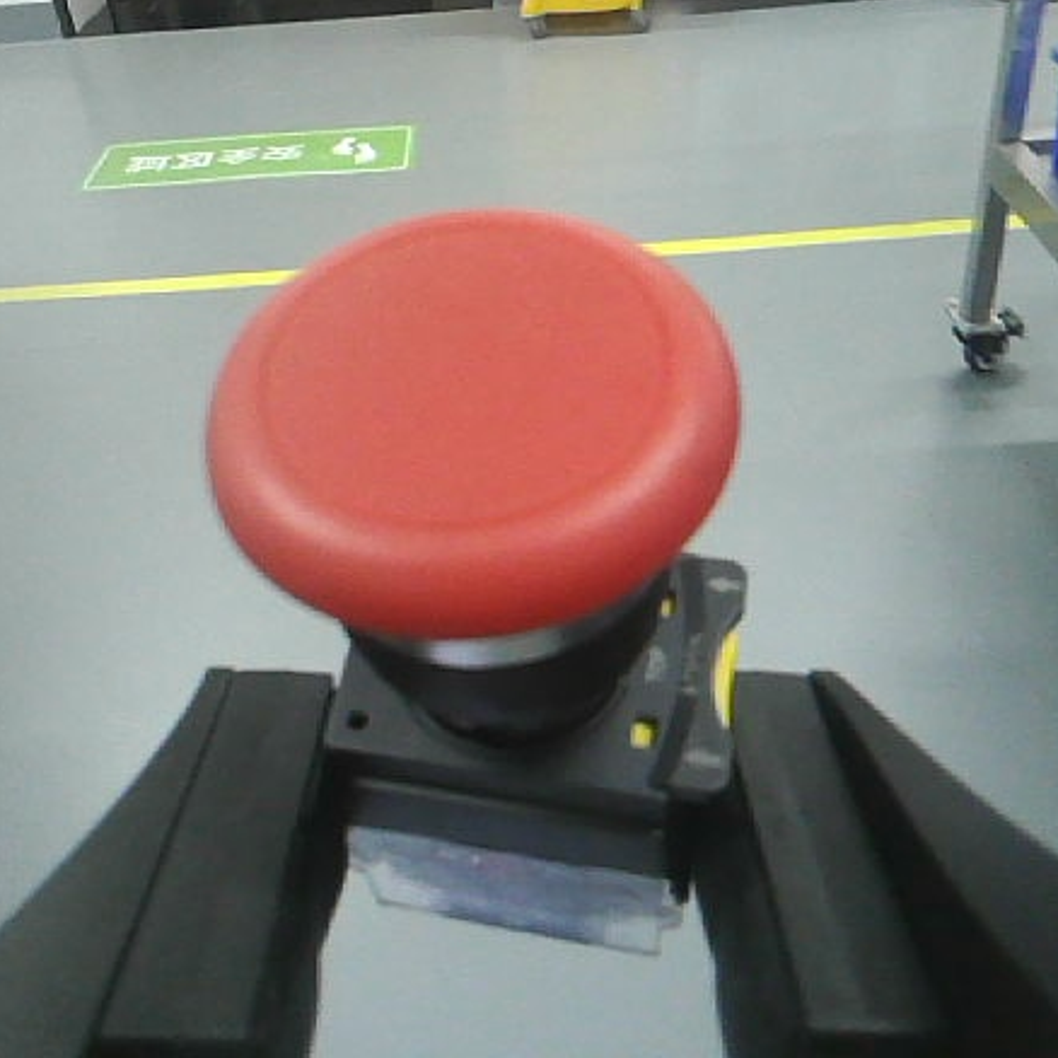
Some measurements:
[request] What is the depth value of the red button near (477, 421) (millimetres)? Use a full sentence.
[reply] The red button near (477, 421) has a depth from the camera of 88 millimetres.
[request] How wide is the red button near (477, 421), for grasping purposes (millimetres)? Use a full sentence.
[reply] A grasp on the red button near (477, 421) requires a jaw opening of about 40 millimetres.
